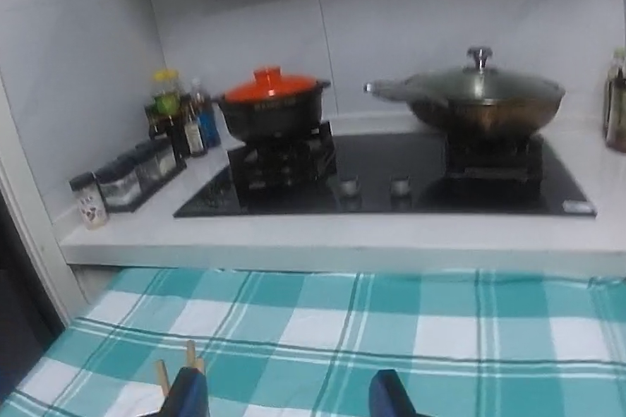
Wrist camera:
### Which half of the photo, left or right, would you crop off to get rid of the wok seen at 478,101?
right

### A crop window starts centred on the image; to move it farther from the wok, should it slide right or left?
left

### If arms enter from the left and right edges of the photo and the nearer arm always does the grasp, should the right arm take the checked cloth seen at 533,368?
yes

